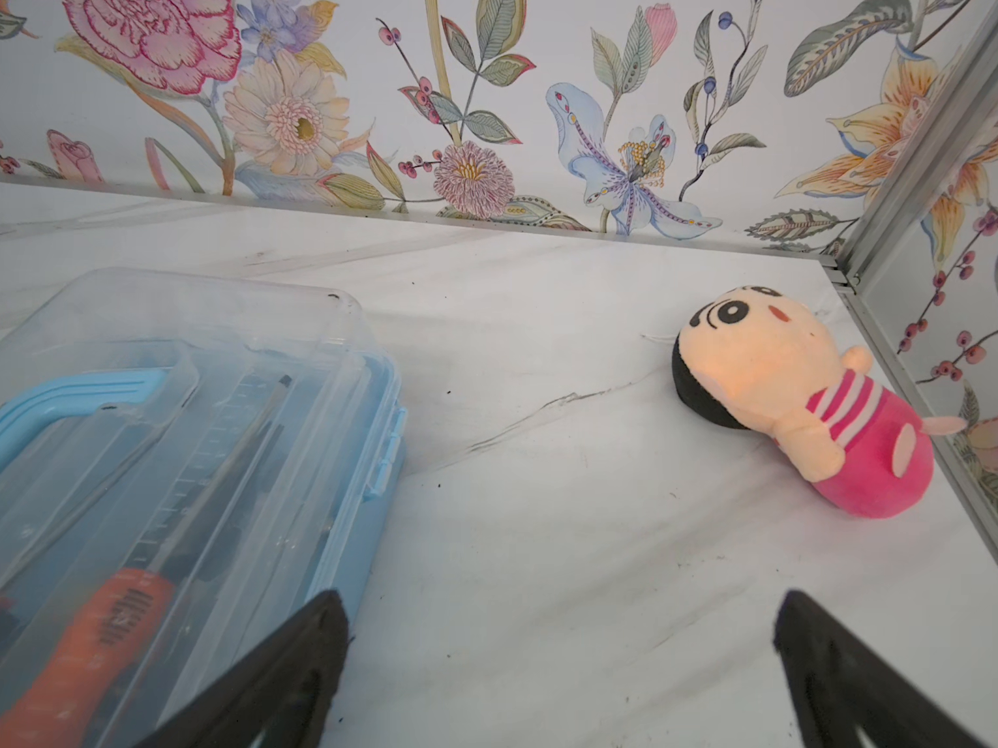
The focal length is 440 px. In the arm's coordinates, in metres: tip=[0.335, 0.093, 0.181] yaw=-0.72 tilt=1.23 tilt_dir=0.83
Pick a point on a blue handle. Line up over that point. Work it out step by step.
Blue handle: pixel (72, 395)
Where the gripper would land: (528, 731)
Gap right in the image ≈ -0.186 m
Gap up in the image ≈ 0.085 m
Image right, in the arm's axes = (cos(yaw), sin(yaw)) = (cos(-0.72), sin(-0.72)) = (0.752, -0.659)
Image up, in the arm's axes = (-sin(yaw), cos(yaw)) = (0.659, 0.752)
Move = gap right · image right + gap up · image up = -0.186 · (0.752, -0.659) + 0.085 · (0.659, 0.752) = (-0.084, 0.186) m
Target = tip + move = (0.335, 0.093) + (-0.084, 0.186) = (0.251, 0.279) m
Distance to move = √((-0.084)² + 0.186²) = 0.204 m
Lined up already (within 0.02 m)? 0.204 ≥ 0.02, so no
